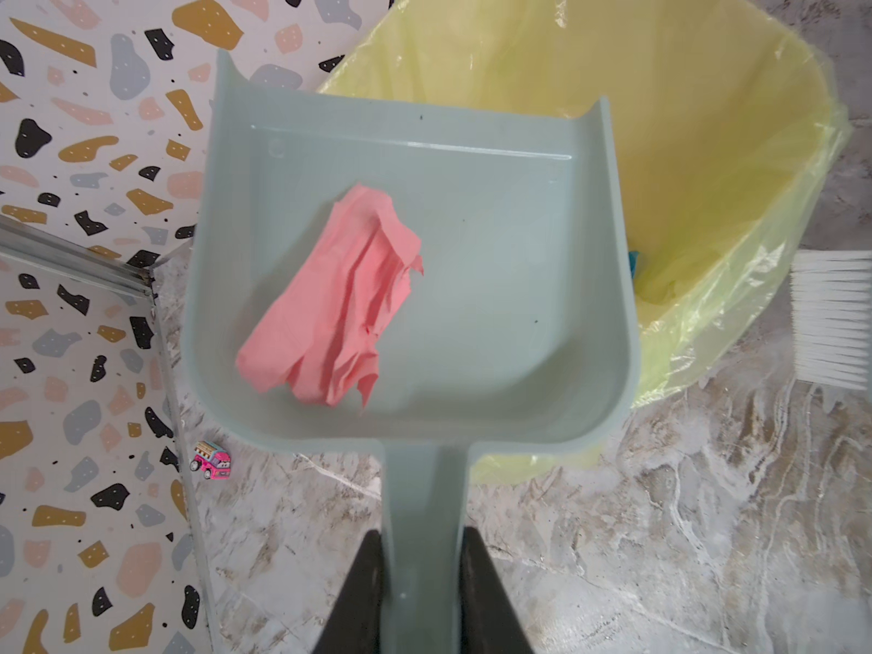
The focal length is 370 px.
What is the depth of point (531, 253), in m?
0.127
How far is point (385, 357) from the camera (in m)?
0.119
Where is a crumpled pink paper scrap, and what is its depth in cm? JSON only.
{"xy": [337, 300], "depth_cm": 11.6}
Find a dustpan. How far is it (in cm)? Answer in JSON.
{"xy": [495, 271], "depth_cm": 12.6}
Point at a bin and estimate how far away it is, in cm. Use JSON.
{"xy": [705, 113], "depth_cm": 17.9}
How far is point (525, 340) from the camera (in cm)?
12.3
